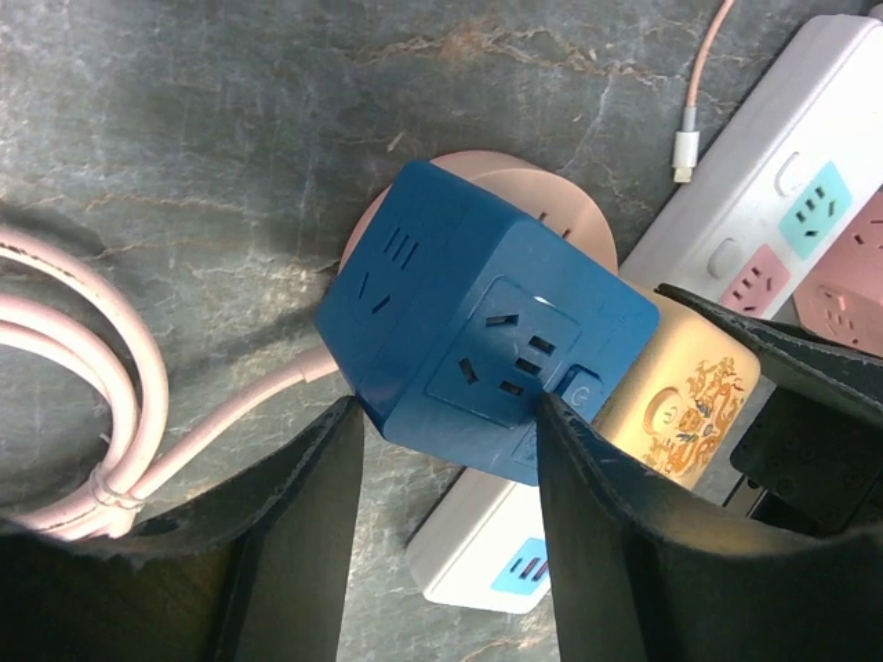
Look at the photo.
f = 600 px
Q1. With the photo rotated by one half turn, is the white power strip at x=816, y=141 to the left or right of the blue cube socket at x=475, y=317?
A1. left

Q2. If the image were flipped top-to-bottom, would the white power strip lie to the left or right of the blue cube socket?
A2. right

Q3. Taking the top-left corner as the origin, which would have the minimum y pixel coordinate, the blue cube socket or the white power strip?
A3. the white power strip

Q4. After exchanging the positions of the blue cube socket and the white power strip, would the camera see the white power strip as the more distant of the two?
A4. no

